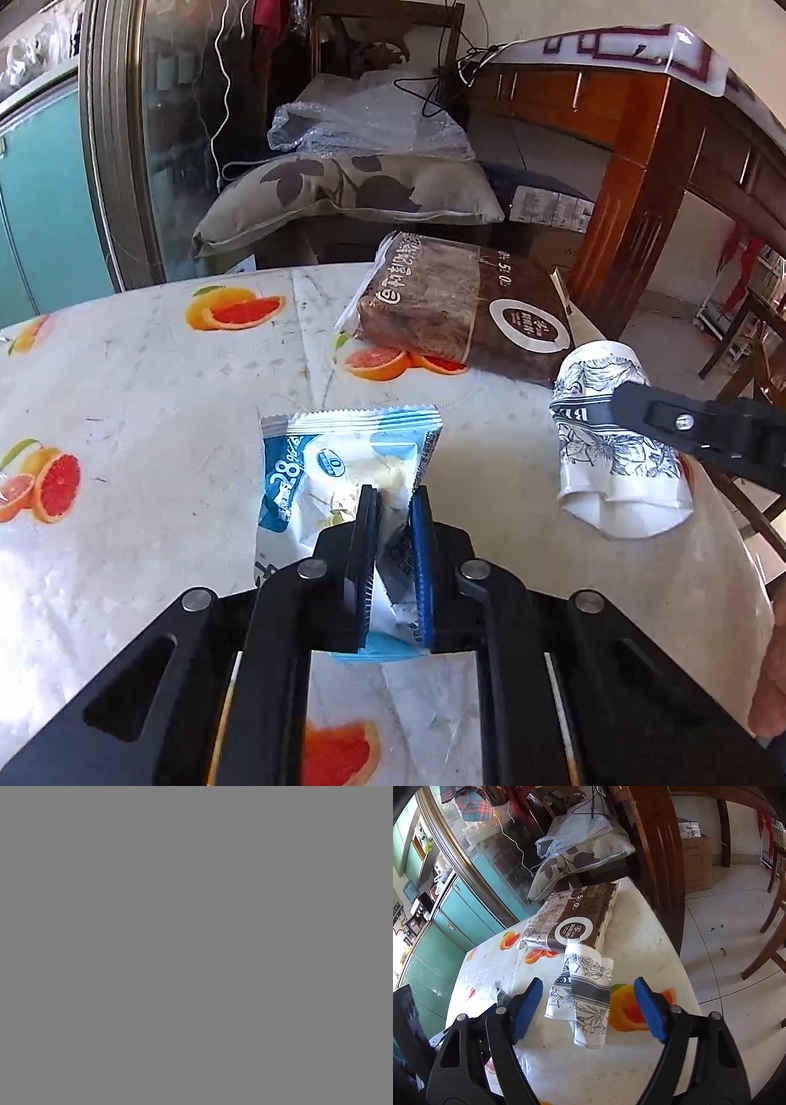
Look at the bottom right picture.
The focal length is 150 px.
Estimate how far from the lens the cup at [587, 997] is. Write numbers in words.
four inches
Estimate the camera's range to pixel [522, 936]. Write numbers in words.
nine inches
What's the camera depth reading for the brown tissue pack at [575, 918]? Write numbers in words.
eight inches
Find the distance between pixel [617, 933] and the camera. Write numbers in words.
eight inches
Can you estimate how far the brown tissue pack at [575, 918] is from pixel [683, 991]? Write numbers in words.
six inches
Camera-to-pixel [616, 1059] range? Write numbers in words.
four inches
